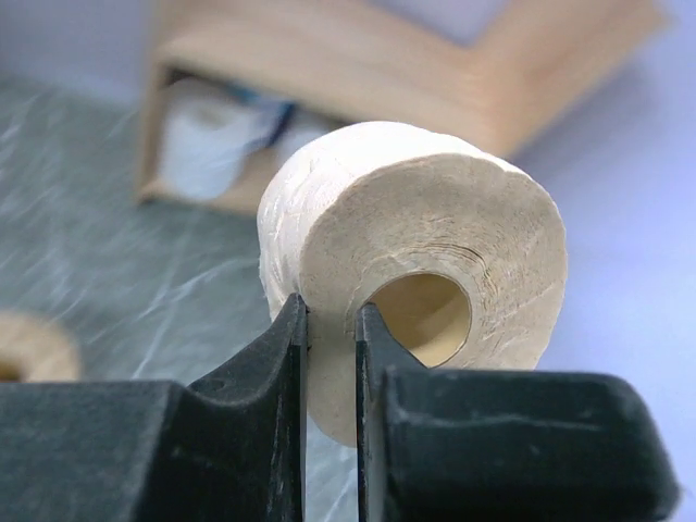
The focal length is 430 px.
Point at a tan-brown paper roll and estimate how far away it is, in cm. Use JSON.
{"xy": [397, 216], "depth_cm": 12.2}
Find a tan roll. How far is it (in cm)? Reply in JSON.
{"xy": [37, 350], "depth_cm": 36.4}
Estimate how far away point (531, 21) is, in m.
0.511
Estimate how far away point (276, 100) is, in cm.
54.3
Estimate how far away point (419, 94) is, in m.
0.505
